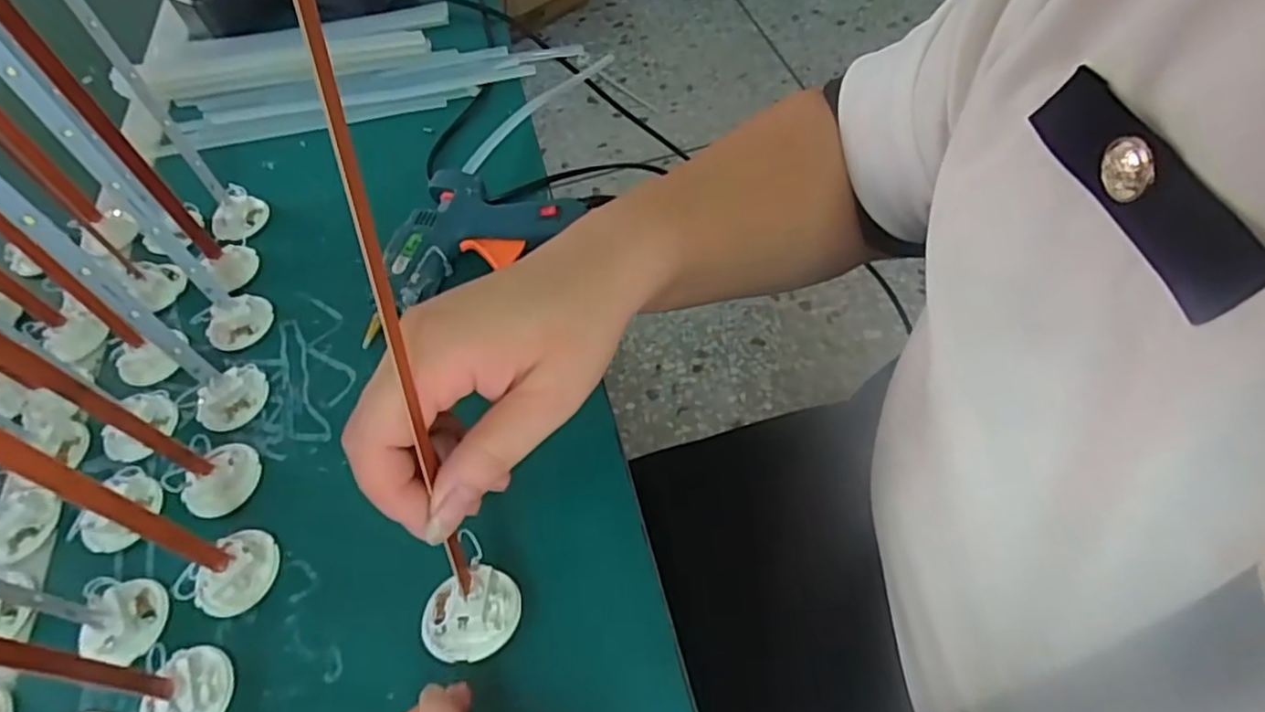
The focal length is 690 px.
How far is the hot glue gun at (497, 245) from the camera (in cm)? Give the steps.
Edges: (392, 290), (606, 196)
Real span ≈ 15.5 cm
Span in pixels = √((606 − 392)² + (290 − 196)²) = 234 px
Depth = focal length × real span / span in pixels = 690 × 15.5 / 234 = 45.7 cm
